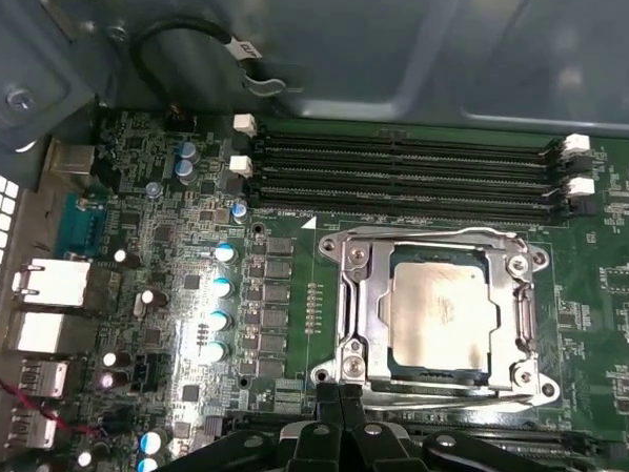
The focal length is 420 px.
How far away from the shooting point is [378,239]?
0.184 m

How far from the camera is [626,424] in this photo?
0.557 ft

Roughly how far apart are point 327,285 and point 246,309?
0.036 m

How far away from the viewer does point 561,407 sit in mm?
171

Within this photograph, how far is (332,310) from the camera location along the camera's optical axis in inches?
7.04

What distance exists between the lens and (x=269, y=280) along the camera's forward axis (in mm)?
180

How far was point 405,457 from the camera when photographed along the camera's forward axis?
9.7 centimetres

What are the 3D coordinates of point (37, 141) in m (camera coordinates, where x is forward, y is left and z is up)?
(0.159, 0.107, 0.037)

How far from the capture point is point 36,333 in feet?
0.486

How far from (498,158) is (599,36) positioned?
62mm

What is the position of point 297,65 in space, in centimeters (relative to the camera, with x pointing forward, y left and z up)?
(17.5, 0.7, 7.1)

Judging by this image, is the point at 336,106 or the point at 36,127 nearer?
the point at 36,127

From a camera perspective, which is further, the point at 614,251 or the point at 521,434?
the point at 614,251

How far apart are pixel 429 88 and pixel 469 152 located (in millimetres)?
38

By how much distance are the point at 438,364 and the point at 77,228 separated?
0.161 meters

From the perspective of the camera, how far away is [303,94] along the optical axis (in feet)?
0.637

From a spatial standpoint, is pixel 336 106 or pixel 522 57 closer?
pixel 522 57
